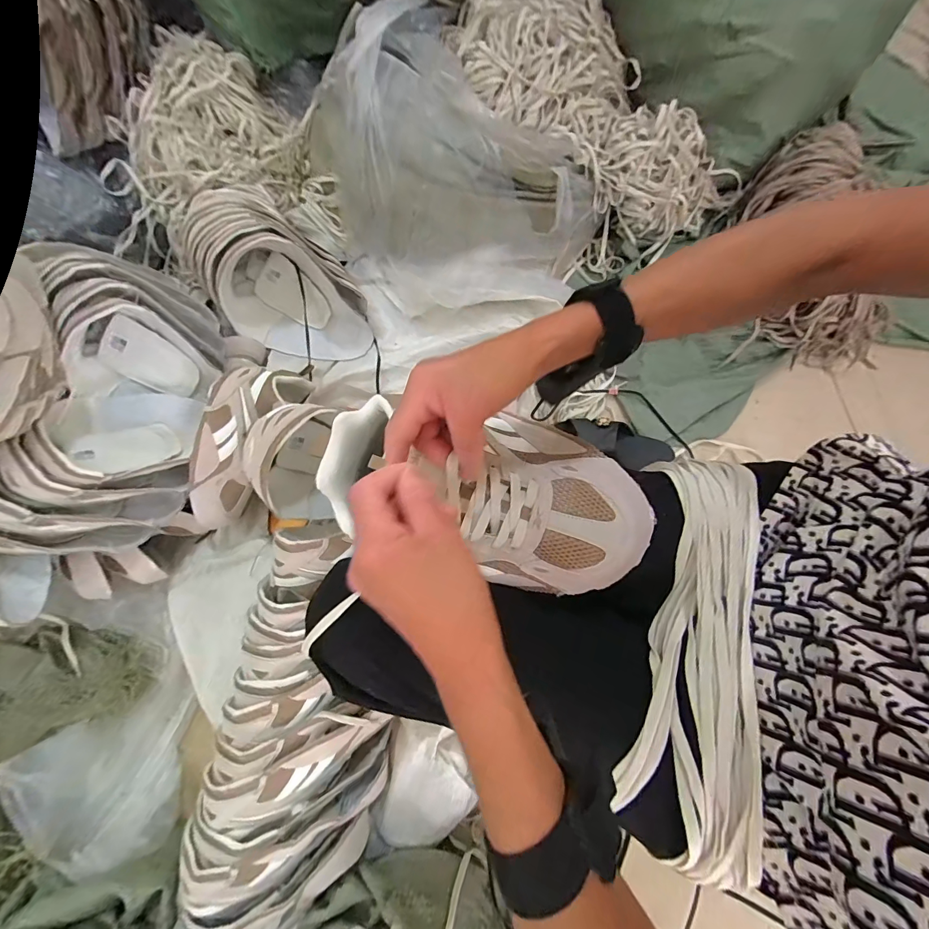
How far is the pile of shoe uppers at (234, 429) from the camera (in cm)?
61.5
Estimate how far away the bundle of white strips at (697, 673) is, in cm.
30.6
